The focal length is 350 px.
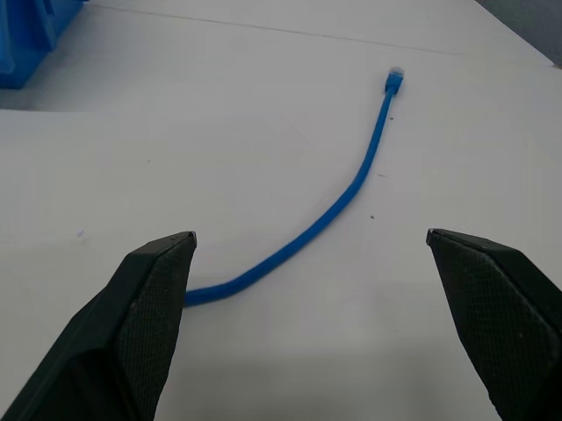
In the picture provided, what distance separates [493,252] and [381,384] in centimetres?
5.7

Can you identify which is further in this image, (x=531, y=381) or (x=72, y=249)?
(x=72, y=249)

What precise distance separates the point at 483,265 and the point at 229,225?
95 millimetres

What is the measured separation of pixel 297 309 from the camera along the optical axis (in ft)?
0.406

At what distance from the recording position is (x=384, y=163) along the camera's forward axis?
0.624ft

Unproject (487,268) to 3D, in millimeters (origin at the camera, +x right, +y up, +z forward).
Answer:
(46, -13, 74)

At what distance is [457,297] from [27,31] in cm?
23.1

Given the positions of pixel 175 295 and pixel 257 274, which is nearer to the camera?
pixel 175 295

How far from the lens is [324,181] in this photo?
0.174 meters

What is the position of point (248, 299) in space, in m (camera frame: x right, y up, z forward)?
(-0.010, -0.032, 0.123)

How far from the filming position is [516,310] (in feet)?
0.215

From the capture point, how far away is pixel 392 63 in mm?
281

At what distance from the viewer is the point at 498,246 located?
0.078 metres

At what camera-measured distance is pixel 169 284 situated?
79 millimetres

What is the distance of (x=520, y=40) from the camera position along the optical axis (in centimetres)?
38.3

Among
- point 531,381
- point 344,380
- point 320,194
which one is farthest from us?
point 320,194

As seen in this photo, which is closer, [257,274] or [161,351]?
[161,351]

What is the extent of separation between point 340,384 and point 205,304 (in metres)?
0.050

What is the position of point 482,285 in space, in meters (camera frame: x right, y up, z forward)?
(0.045, -0.017, 0.076)

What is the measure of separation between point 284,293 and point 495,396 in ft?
0.233

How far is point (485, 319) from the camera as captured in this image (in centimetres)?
7.5

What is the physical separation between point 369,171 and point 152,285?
140mm

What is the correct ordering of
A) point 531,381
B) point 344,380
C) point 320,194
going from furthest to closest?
point 320,194
point 344,380
point 531,381
